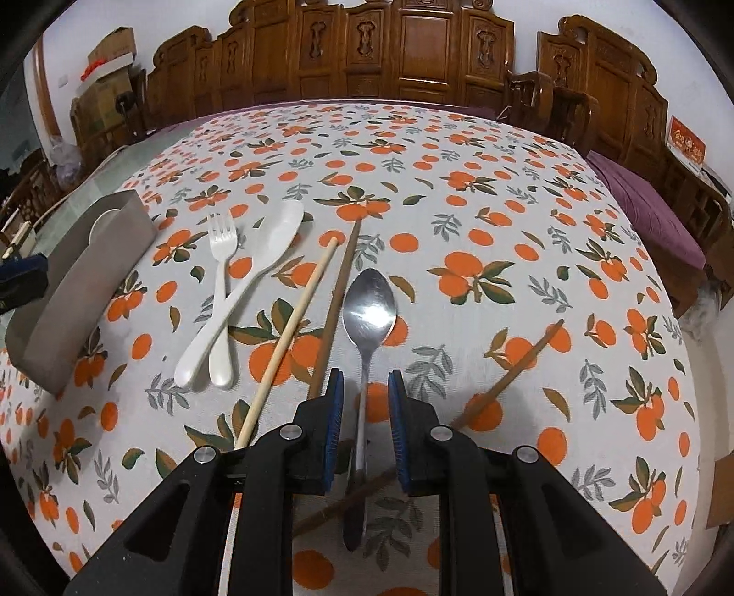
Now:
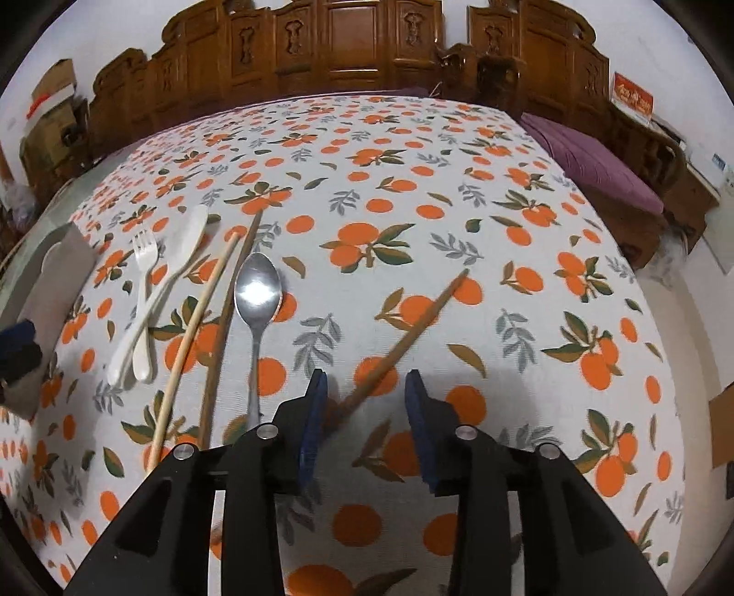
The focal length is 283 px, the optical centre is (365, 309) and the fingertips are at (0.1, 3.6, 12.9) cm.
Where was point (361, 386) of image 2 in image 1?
[464, 418]
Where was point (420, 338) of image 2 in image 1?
[521, 379]
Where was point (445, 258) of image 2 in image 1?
[541, 303]
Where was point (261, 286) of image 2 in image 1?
[377, 305]
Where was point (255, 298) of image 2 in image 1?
[370, 318]
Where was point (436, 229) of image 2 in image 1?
[532, 272]
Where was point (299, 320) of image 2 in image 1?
[411, 347]
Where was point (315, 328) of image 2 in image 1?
[428, 357]
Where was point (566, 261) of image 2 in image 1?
[633, 317]
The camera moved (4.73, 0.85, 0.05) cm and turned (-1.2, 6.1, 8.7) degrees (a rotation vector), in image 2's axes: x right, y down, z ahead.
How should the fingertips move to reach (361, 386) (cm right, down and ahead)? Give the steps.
In image 1: (464, 418)
Lens distortion: too large to triangulate
Depth by eye ≈ 13.0 cm
Right of the camera = (x - centre x) * depth / focal length = (361 - 365) * 13.0 / 283 = -0.2 cm
Down from the camera = (y - centre y) * depth / focal length = (386 - 309) * 13.0 / 283 = 3.5 cm
Offset = (right, down, depth) - fingertips = (-0.2, 3.5, 13.0) - (0.1, 3.6, 12.9) = (-0.3, -0.1, 0.1) cm
If I closed now, would that point be between the fingertips? yes
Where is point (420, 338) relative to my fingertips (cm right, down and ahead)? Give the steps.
In image 1: (521, 379)
Lens distortion: too large to triangulate
Depth by eye ≈ 14.3 cm
Right of the camera = (x - centre x) * depth / focal length = (420 - 365) * 14.3 / 283 = 2.8 cm
Down from the camera = (y - centre y) * depth / focal length = (338 - 309) * 14.3 / 283 = 1.5 cm
Offset = (right, down, depth) - fingertips = (2.8, 1.5, 14.3) - (0.1, 3.6, 12.9) = (2.7, -2.1, 1.4) cm
If I closed now, would that point be between the fingertips? no
